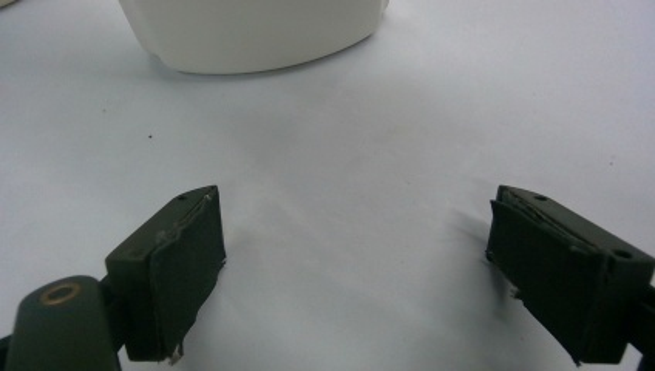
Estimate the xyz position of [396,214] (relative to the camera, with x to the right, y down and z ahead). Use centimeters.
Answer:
(2.2, 0.9, 10.7)

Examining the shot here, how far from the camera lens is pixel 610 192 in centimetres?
11.1

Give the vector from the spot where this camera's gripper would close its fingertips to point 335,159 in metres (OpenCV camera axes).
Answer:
(-0.006, -0.015, 0.004)

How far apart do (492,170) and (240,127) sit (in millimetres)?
90

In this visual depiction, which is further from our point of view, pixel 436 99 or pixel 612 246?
pixel 436 99

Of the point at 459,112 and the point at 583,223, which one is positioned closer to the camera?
the point at 583,223

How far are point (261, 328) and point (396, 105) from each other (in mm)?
89

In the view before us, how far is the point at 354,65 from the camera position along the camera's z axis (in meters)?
0.14

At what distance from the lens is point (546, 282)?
0.229ft

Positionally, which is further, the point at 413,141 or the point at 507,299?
the point at 413,141

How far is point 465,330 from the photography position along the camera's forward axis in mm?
92

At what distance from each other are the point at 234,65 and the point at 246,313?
3.53 inches

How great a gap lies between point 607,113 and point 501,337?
9.6 centimetres

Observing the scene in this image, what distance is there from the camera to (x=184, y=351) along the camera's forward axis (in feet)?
0.30

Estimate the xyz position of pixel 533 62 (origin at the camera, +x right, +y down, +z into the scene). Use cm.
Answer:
(8.5, -5.0, 13.6)

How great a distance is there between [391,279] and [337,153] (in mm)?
45

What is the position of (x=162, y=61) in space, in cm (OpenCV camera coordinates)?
(-6.4, -4.9, 13.1)

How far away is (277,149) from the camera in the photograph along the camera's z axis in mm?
118

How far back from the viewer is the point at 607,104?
127mm

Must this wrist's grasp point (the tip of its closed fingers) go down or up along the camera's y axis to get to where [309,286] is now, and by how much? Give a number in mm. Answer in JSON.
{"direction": "down", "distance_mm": 23}

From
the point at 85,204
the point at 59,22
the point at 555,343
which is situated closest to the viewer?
the point at 555,343

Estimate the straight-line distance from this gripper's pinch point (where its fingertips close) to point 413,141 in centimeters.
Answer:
3.2

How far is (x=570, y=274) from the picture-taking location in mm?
64

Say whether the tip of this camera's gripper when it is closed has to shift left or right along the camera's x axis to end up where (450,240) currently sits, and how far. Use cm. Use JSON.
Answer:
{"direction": "right", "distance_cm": 2.9}

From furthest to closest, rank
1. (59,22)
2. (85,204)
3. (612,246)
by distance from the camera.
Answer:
(59,22), (85,204), (612,246)

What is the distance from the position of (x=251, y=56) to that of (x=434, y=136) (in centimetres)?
7.4

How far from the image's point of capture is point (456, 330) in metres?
0.09
